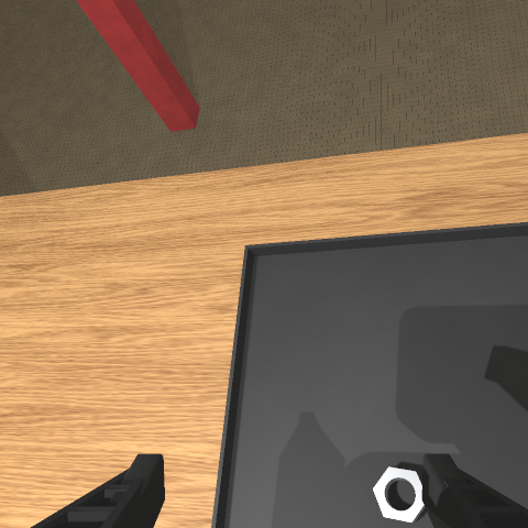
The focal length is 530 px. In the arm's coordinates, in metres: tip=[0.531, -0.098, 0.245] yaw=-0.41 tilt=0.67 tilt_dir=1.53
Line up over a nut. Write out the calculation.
Nut: pixel (383, 492)
Going straight down, the gripper lands at: (384, 511)
Gap right in the image ≈ 0.000 m
Gap up in the image ≈ 0.009 m
Image right, in the arm's axes = (cos(yaw), sin(yaw)) = (cos(-0.41), sin(-0.41)) = (0.917, -0.399)
Image up, in the arm's axes = (-sin(yaw), cos(yaw)) = (0.399, 0.917)
Move = gap right · image right + gap up · image up = 0.000 · (0.917, -0.399) + 0.009 · (0.399, 0.917) = (0.004, 0.008) m
New position = tip + move = (0.531, -0.098) + (0.004, 0.008) = (0.535, -0.090) m
Length of the move = √(0.004² + 0.008²) = 0.009 m
Already lined up (within 0.02 m)? 0.009 < 0.02, so yes
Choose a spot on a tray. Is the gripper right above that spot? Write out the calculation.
Tray: pixel (417, 378)
Going straight down, the gripper lands at: (384, 511)
Gap right in the image ≈ 0.025 m
Gap up in the image ≈ 0.073 m
Image right, in the arm's axes = (cos(yaw), sin(yaw)) = (cos(-0.41), sin(-0.41)) = (0.917, -0.399)
Image up, in the arm's axes = (-sin(yaw), cos(yaw)) = (0.399, 0.917)
Move = gap right · image right + gap up · image up = 0.025 · (0.917, -0.399) + 0.073 · (0.399, 0.917) = (0.052, 0.057) m
New position = tip + move = (0.531, -0.098) + (0.052, 0.057) = (0.583, -0.041) m
Length of the move = √(0.052² + 0.057²) = 0.077 m
Lined up (within 0.02 m)? 0.077 ≥ 0.02, so no
